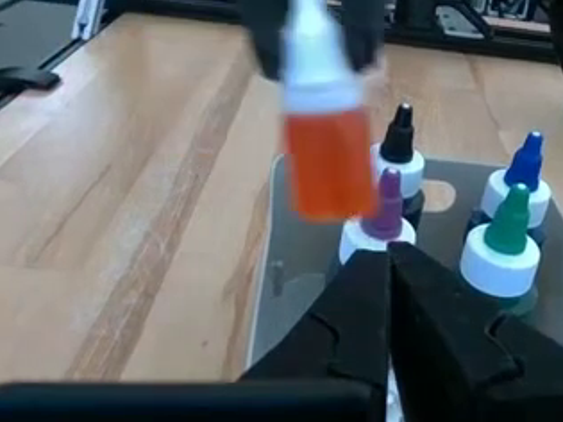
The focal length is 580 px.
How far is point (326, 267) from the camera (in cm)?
33.3
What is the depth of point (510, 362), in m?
0.062
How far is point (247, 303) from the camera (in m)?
0.310
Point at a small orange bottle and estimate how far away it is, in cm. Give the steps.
Position in the image: (324, 115)
Endpoints: (285, 106), (361, 97)
Size in the image = sqrt((361 - 285)^2 + (106 - 97)^2) = 77 px
Actual size ≈ 1.6 cm
Distance = focal length * actual size / size in the image = 580 * 1.6 / 77 = 12.1 cm
